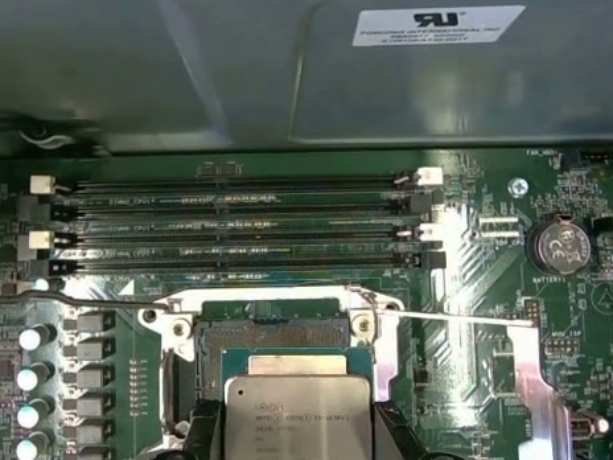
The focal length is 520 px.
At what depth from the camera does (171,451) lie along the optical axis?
0.367 ft

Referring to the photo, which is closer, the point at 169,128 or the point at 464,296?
the point at 169,128

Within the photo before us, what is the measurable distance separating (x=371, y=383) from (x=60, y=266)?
125 mm

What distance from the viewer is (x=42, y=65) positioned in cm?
11.8

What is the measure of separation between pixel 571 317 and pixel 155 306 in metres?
0.162

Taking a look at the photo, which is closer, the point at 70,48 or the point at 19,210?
the point at 70,48

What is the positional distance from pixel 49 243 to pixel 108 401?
0.065m

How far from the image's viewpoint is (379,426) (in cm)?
14.2

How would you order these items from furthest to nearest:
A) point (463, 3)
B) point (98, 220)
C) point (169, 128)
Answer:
point (98, 220) > point (169, 128) > point (463, 3)

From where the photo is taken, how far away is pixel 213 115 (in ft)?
0.531

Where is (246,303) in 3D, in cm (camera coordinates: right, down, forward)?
(-2.3, 2.8, 20.3)

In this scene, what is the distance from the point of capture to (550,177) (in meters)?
0.214

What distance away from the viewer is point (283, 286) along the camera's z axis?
0.669 feet

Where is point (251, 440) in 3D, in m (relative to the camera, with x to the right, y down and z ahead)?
(-0.015, 0.058, 0.146)

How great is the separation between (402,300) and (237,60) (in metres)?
0.124

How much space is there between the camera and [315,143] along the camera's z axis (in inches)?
8.03

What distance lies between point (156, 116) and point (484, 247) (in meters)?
0.134

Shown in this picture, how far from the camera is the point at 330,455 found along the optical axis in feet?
0.481

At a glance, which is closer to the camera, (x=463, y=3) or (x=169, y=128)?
(x=463, y=3)

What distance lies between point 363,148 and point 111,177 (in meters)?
0.101

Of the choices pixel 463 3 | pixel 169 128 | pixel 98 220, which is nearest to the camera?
pixel 463 3

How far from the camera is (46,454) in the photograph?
19.6 cm

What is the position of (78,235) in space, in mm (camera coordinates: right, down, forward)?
(-89, 2, 198)
